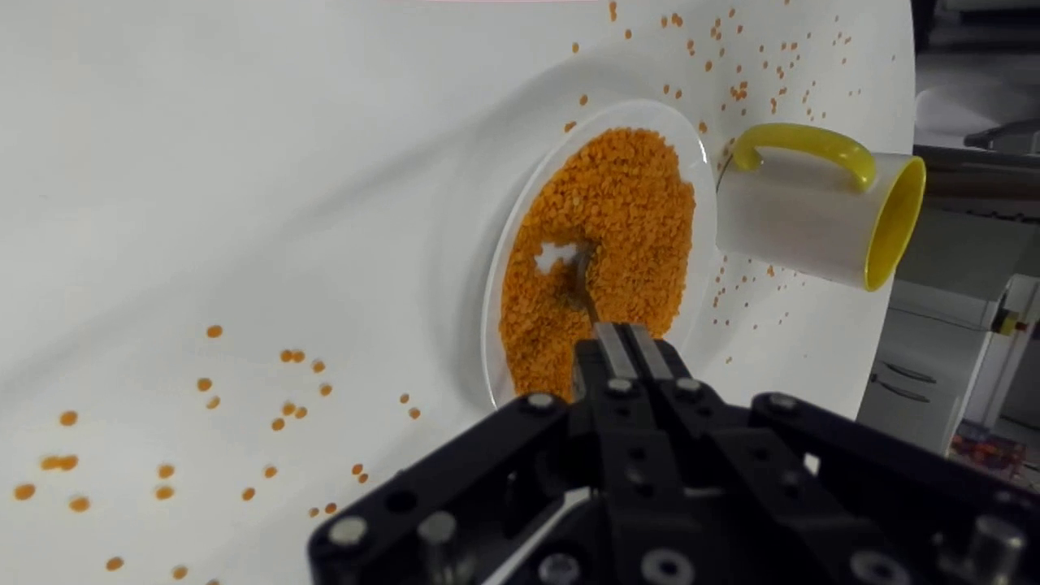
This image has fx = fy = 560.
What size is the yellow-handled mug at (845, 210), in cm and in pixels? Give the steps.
True span ≈ 12.6 cm
Edge pixels: (722, 174), (913, 230)
Span in pixels = √((913 − 722)² + (230 − 174)²) = 199 px
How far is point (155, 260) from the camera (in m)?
0.159
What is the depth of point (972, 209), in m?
2.247
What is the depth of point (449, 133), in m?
0.214
